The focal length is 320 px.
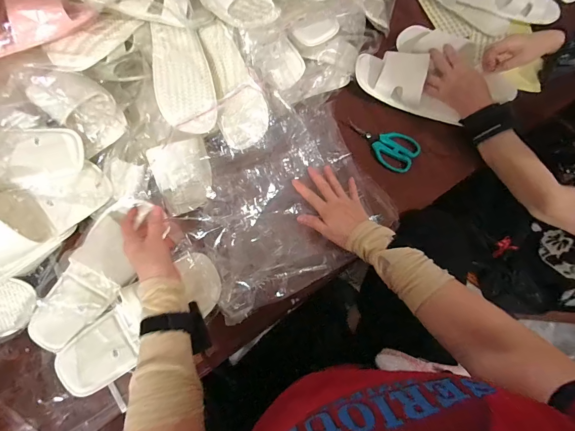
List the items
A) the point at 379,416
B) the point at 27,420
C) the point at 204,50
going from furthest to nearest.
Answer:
the point at 204,50, the point at 27,420, the point at 379,416

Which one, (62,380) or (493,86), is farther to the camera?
(493,86)

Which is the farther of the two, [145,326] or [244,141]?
[244,141]

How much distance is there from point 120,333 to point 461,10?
0.994 metres

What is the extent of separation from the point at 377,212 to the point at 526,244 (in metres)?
0.445

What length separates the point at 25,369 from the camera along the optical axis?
49.3cm

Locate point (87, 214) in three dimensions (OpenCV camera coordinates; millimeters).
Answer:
(-335, -2, 532)

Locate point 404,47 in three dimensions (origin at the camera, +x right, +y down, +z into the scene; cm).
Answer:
(26.7, -38.3, 72.3)

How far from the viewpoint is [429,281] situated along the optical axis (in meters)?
0.435

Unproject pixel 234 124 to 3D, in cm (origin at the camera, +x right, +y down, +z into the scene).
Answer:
(-9.7, -16.5, 57.8)

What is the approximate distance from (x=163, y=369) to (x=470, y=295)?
38.2cm

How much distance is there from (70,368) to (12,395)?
0.089 m

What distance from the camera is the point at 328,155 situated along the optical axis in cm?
60.5

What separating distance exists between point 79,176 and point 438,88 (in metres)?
0.698

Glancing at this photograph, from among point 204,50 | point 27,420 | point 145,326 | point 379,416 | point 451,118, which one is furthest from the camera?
point 451,118

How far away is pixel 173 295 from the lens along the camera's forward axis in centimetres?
40.6

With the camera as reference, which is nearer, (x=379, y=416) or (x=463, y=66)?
(x=379, y=416)

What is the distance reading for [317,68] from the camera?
0.613m

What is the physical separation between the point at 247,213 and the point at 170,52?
30.6cm

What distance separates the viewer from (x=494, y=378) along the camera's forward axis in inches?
13.66

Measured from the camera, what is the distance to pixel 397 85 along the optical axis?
0.653m

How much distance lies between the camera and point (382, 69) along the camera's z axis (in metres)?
0.665

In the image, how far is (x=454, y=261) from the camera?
0.850 meters
